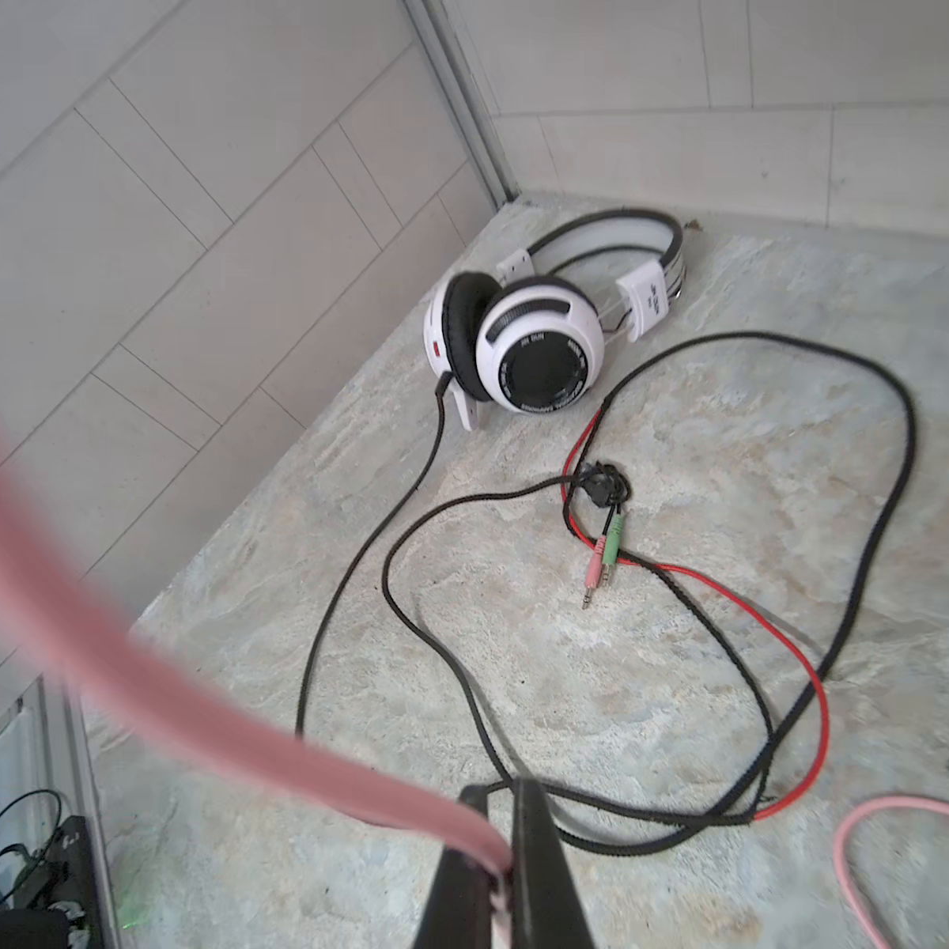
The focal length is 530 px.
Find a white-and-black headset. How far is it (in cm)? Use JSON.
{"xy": [516, 334], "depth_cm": 37.8}
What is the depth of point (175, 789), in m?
0.436
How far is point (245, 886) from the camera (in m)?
0.365
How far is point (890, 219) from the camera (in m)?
0.401
